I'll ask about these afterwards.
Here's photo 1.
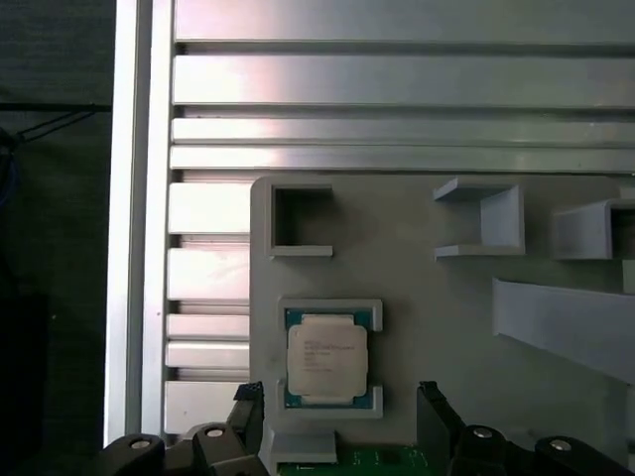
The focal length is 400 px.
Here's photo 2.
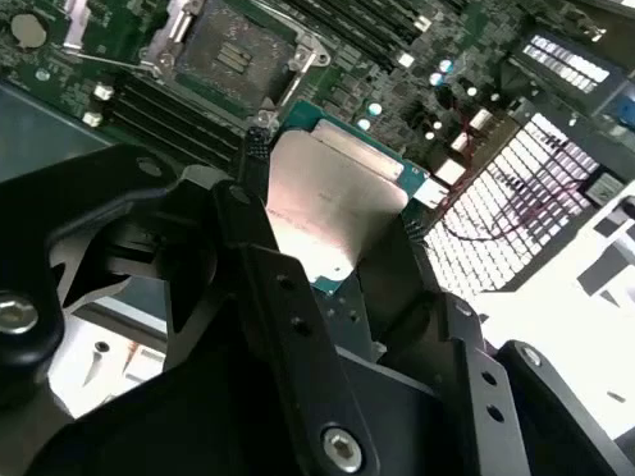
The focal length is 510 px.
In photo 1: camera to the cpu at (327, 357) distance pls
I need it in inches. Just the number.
8.4
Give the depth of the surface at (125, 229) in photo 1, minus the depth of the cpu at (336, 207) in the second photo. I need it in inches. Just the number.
3.6
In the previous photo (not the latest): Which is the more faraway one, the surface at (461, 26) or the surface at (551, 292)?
surface at (461, 26)
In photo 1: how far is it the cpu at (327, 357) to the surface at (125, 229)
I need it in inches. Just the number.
5.6
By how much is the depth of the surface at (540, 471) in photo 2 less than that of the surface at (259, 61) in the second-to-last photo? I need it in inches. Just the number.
5.7
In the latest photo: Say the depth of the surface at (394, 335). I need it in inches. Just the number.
5.1
